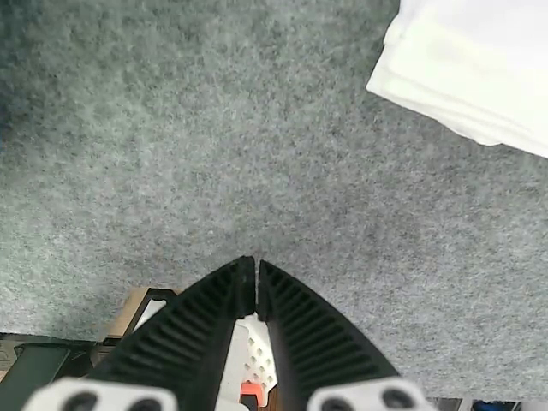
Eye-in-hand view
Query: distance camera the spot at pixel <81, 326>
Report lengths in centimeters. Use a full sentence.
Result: The spot at pixel <81, 326> appears at a camera distance of 26.6 centimeters.
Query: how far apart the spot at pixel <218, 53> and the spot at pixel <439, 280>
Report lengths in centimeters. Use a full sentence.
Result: The Euclidean distance from the spot at pixel <218, 53> to the spot at pixel <439, 280> measures 17.3 centimeters.
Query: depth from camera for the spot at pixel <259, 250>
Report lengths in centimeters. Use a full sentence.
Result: Measured from the camera, the spot at pixel <259, 250> is 22.3 centimeters away.
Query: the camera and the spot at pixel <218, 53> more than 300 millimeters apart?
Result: No.
